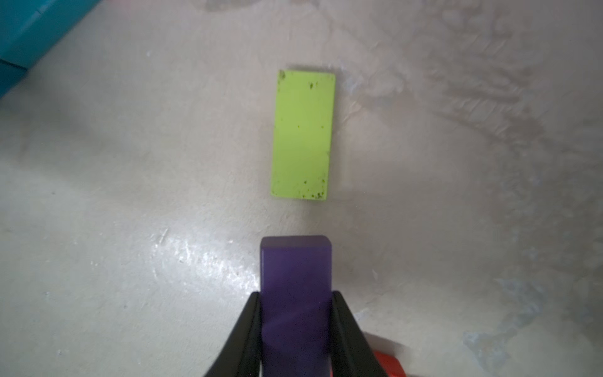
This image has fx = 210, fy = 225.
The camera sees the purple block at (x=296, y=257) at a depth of 0.086 meters.
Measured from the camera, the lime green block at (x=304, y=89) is 0.107 meters away.
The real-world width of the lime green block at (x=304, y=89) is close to 0.030 meters.
